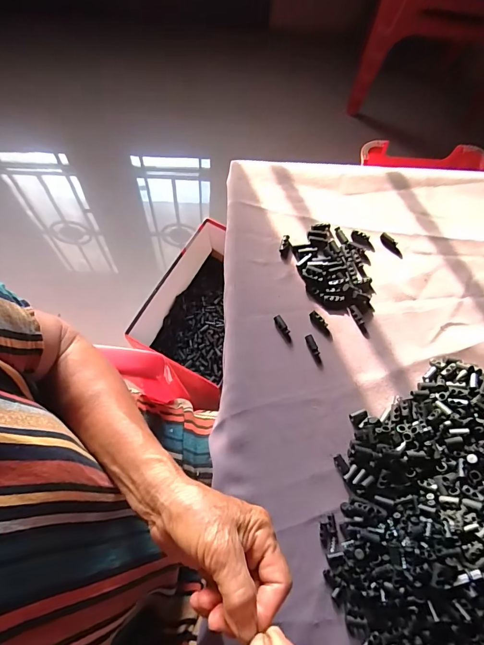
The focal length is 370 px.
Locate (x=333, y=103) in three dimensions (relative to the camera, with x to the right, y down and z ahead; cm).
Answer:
(42.7, -101.5, 173.4)

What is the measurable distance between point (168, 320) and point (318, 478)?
605 mm

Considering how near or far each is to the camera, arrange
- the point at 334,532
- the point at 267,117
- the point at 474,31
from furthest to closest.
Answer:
the point at 267,117 → the point at 474,31 → the point at 334,532

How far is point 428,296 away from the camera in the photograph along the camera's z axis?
1.494ft

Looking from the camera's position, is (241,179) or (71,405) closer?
(71,405)

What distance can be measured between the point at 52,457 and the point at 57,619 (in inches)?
4.04

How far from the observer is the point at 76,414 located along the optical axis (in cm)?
32.2

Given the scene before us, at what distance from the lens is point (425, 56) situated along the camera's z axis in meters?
1.079

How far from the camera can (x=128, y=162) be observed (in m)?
2.185

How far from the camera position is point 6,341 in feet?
0.856

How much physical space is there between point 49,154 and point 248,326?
218.8 centimetres

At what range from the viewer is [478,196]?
1.680 feet

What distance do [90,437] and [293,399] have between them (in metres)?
0.204

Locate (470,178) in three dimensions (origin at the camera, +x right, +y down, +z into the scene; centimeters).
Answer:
(32.0, -20.1, 52.2)

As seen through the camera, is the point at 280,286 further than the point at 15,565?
Yes

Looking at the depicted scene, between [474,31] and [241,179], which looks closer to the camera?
[241,179]

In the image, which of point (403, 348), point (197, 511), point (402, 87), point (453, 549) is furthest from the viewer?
point (402, 87)

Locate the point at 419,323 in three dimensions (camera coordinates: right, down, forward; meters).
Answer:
(0.211, 0.001, 0.443)

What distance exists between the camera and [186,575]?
0.465 metres

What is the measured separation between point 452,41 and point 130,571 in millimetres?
1376

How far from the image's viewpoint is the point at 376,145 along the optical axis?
34.44 inches

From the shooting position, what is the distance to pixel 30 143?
2063mm

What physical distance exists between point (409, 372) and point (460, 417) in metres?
0.065
